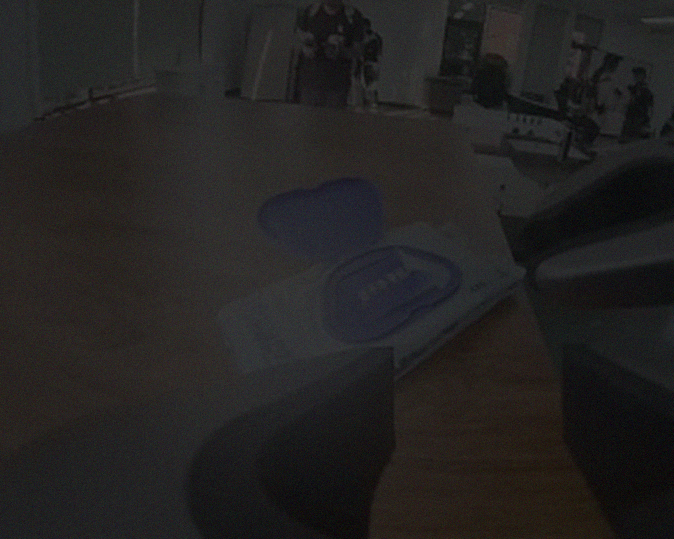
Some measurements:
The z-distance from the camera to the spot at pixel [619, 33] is 2.670 m.
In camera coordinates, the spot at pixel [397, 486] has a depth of 0.176 m.
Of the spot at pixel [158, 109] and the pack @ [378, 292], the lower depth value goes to the pack @ [378, 292].
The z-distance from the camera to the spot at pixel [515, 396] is 0.208 m.
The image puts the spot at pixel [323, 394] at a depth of 0.095 m.
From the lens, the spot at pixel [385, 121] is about 0.859 m away.
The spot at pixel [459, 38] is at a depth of 3.577 m.
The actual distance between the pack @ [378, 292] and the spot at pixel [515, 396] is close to 0.115 m.
